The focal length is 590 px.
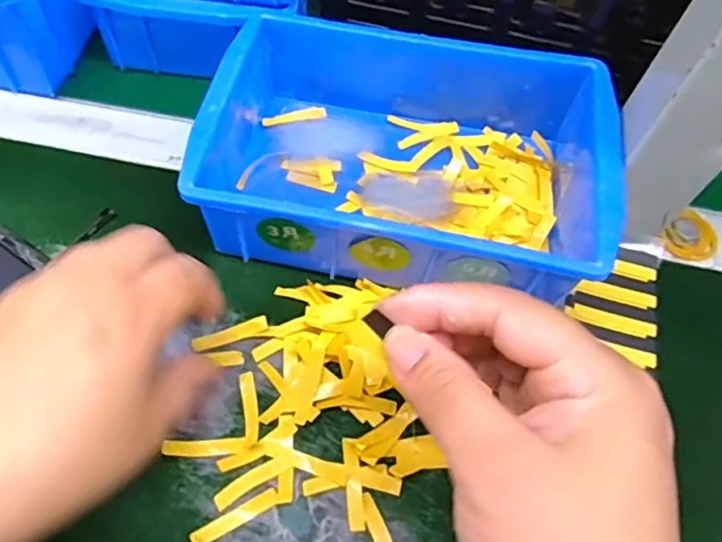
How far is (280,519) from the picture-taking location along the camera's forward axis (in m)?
0.256

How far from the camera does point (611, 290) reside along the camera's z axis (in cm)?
31.5

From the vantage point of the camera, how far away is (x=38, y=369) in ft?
0.599

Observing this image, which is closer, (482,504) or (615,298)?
(482,504)

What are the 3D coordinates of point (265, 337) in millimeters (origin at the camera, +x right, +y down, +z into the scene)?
(-48, 33, 293)

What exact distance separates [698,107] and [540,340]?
5.70 inches

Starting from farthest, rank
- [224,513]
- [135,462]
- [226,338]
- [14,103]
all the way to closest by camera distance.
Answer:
1. [14,103]
2. [226,338]
3. [224,513]
4. [135,462]

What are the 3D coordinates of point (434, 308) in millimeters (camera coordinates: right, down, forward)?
(23, 12, 190)

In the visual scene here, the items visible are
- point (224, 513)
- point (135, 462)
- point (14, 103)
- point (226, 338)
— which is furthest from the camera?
point (14, 103)

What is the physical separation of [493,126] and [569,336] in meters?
0.214

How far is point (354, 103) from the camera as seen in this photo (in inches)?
14.79

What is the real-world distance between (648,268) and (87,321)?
0.273 metres

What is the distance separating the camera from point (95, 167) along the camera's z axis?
1.128ft

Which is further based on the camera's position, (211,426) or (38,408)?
(211,426)

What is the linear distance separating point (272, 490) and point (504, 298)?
142 millimetres

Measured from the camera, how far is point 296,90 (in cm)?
36.9

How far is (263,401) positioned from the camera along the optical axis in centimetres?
28.1

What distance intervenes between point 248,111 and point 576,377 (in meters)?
0.235

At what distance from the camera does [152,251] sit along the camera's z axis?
228 mm

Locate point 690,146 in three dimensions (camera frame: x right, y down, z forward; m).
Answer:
(0.144, -0.055, 0.270)

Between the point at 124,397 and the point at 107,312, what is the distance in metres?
0.029

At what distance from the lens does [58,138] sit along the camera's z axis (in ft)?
1.158

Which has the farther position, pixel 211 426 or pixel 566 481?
pixel 211 426
